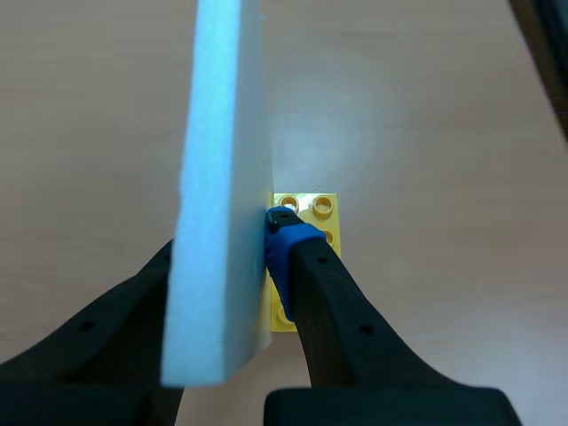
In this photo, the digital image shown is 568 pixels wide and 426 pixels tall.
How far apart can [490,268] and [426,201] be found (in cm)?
4.9

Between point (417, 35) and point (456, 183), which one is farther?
point (417, 35)

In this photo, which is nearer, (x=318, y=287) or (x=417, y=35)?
(x=318, y=287)

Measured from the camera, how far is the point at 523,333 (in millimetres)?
177

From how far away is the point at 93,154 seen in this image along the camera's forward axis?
195mm

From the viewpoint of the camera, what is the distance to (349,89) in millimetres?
220

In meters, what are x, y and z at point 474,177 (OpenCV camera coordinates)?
(0.109, -0.020, 0.204)

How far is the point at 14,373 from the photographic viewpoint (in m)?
0.053

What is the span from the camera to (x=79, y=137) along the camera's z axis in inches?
7.83

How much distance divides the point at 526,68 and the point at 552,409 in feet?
0.677

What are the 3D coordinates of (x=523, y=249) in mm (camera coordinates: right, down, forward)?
(130, 22, 191)

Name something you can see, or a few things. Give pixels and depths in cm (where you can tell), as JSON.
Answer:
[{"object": "board", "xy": [222, 160], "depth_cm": 6.6}, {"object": "studded plate", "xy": [321, 206]}]

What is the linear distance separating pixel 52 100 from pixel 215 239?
0.673 ft

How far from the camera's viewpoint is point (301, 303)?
96mm

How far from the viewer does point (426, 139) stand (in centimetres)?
21.0

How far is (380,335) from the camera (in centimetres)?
6.4

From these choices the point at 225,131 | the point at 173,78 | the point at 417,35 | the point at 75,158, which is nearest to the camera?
the point at 225,131

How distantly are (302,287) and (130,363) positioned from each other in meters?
0.045
